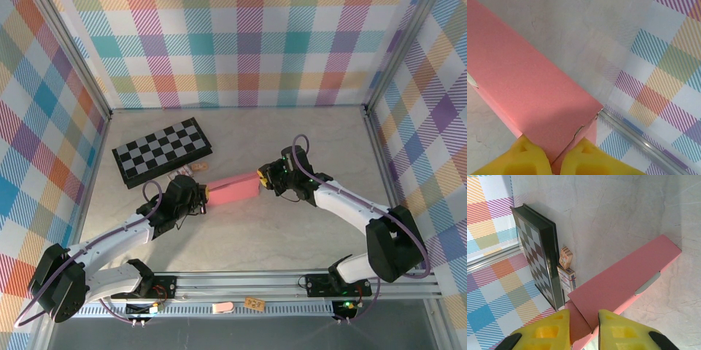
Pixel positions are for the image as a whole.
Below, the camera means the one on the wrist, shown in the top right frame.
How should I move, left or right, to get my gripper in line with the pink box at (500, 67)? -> left
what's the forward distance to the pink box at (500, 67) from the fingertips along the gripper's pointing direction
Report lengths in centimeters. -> 1.9 cm
